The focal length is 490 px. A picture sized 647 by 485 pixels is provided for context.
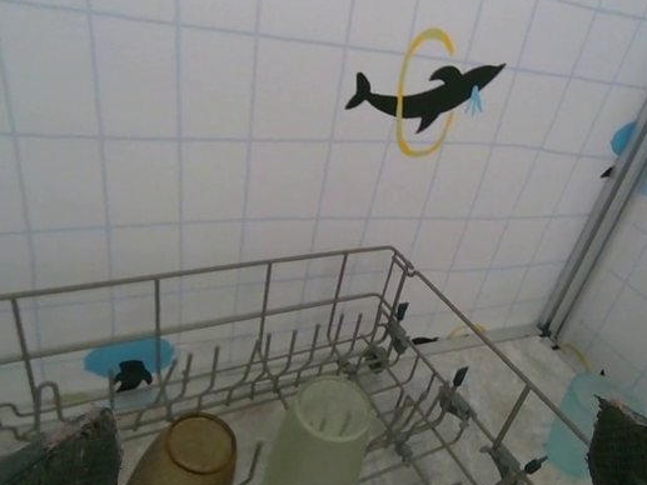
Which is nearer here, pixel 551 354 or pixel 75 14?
pixel 75 14

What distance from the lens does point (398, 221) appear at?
57.7cm

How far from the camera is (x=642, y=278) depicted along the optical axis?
0.655 meters

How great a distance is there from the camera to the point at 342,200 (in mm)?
532

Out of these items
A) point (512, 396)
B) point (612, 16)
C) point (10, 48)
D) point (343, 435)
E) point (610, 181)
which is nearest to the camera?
point (343, 435)

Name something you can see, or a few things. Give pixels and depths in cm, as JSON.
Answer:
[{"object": "pale green cup", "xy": [313, 455], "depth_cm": 33.4}]

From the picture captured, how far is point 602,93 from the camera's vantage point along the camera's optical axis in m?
0.585

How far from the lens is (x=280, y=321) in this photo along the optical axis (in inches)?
23.20

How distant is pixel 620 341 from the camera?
68.9 centimetres

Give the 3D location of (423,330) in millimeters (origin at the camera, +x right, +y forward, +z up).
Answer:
(145, 699, -128)

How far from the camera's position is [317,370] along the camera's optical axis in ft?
1.985

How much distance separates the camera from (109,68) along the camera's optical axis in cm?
39.1

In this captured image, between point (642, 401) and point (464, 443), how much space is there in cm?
31.8

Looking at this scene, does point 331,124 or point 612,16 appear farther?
point 612,16

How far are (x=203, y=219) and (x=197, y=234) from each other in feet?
0.057

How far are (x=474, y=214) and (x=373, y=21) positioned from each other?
277 mm

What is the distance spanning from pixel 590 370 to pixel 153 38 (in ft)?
2.410

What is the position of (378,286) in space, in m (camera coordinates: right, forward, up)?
(0.070, 0.619, -0.056)
